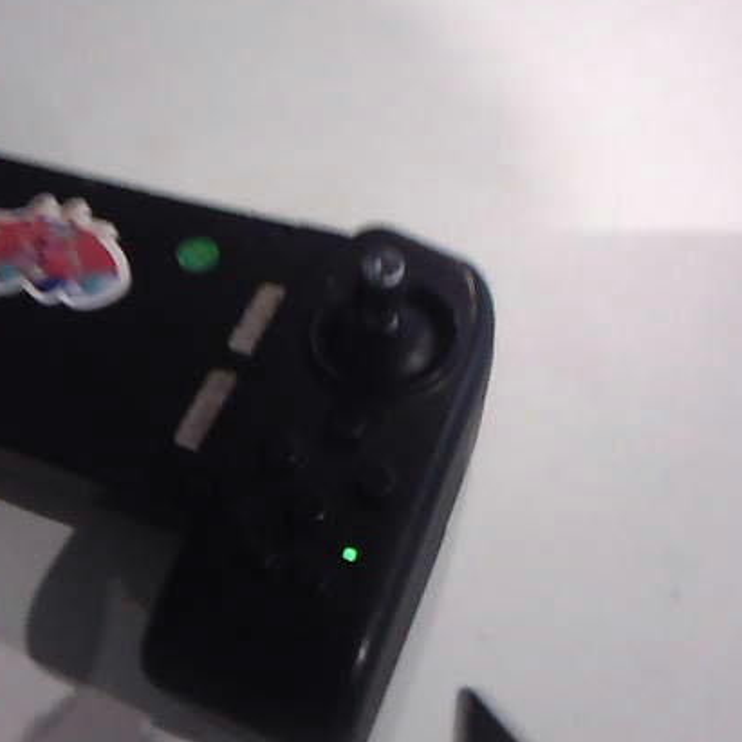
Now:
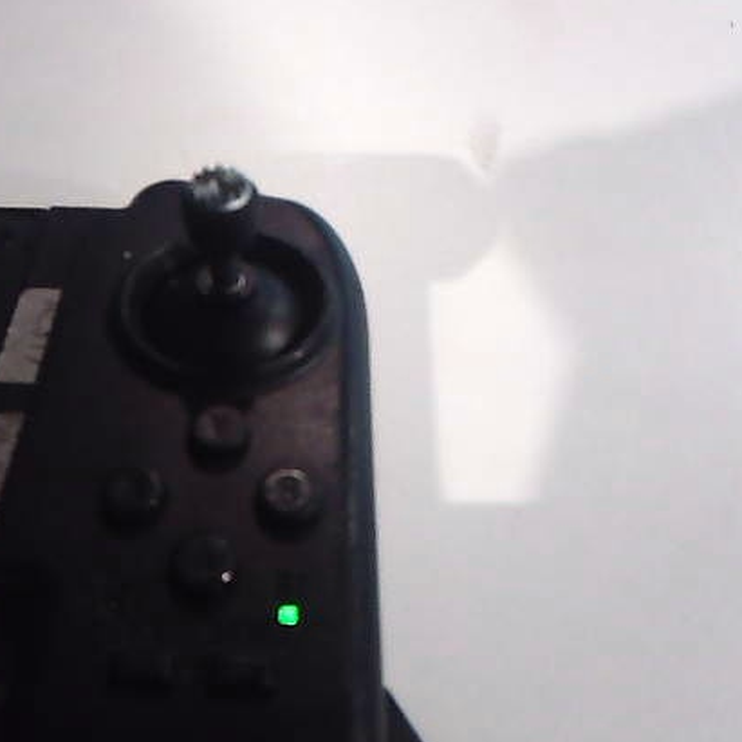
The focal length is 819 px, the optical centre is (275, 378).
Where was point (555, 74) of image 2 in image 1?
out of view
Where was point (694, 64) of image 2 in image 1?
out of view
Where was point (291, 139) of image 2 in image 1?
[708, 142]
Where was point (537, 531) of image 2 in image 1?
out of view
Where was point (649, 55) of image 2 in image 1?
out of view
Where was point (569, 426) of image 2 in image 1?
out of view
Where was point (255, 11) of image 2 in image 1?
[687, 34]
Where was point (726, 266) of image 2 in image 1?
out of view
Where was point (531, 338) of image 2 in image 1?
out of view
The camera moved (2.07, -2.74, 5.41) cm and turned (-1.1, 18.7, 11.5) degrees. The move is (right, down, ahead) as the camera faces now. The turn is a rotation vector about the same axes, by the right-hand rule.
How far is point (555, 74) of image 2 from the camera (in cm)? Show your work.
In image 1: out of view, so can't triangulate
Depth by eye ≈ 20.2 cm
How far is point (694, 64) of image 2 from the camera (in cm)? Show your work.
In image 1: out of view, so can't triangulate
Depth by eye ≈ 20.4 cm
